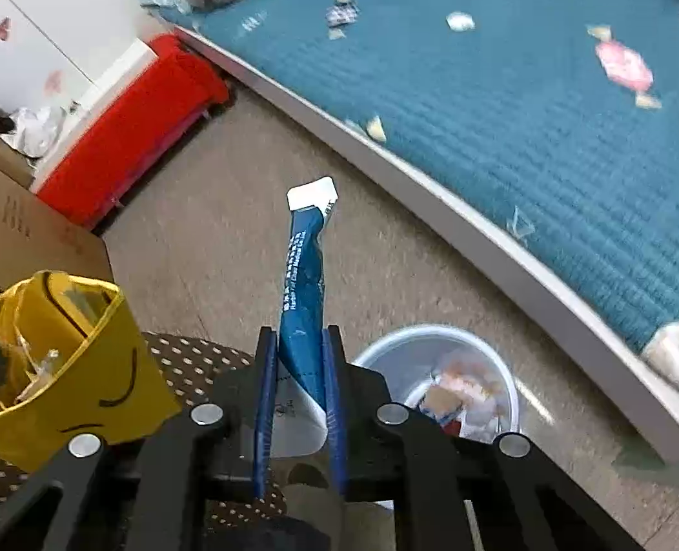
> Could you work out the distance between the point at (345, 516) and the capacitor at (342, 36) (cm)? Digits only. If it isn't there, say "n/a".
n/a
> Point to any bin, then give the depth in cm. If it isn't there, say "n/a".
(438, 383), 69.2 cm
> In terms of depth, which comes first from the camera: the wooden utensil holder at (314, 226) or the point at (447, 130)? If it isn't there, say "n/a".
n/a
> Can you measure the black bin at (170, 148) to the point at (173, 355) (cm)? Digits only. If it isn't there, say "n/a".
n/a
